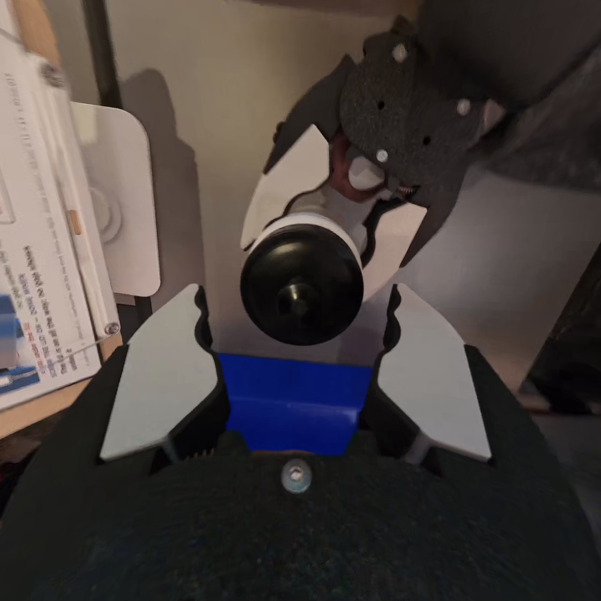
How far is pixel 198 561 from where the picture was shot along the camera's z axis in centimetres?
3.9

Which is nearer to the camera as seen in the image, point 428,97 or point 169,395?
point 169,395

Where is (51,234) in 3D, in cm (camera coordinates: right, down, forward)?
(-19.3, -5.1, 19.6)

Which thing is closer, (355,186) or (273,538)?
(273,538)

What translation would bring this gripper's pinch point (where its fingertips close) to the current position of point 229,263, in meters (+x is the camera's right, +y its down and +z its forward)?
(-0.096, -0.041, 0.202)

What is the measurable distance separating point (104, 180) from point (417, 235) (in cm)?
36.3

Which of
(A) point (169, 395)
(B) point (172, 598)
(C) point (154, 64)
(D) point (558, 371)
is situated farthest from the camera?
(D) point (558, 371)

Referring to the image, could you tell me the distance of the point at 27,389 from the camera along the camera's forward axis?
0.696 feet

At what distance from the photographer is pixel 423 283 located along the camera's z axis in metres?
0.340

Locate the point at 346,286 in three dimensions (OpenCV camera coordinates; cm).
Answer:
(2.3, -0.7, 12.5)

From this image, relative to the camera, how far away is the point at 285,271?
12.2cm

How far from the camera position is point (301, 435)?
44.1 centimetres

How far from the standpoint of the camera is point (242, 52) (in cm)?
25.7

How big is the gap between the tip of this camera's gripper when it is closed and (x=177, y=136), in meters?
0.270

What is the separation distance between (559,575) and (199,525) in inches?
2.33

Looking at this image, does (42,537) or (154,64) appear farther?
(154,64)

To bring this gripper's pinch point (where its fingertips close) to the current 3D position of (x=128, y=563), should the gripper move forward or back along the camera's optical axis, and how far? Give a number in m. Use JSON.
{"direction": "back", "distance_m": 0.104}

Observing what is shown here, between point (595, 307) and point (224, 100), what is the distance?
0.534 m

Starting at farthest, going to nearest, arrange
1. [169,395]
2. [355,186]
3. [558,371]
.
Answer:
1. [558,371]
2. [355,186]
3. [169,395]

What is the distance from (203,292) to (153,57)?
31.0 cm

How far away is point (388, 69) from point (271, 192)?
0.085 meters

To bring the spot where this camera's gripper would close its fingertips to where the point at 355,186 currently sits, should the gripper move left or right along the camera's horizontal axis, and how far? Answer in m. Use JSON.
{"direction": "right", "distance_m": 0.041}

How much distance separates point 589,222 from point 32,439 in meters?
2.552

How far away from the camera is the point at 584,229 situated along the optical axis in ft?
0.992

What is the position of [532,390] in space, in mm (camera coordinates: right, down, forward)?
(395, 153, 430)

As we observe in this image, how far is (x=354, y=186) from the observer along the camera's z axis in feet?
0.596

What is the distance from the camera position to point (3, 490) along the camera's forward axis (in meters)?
0.874
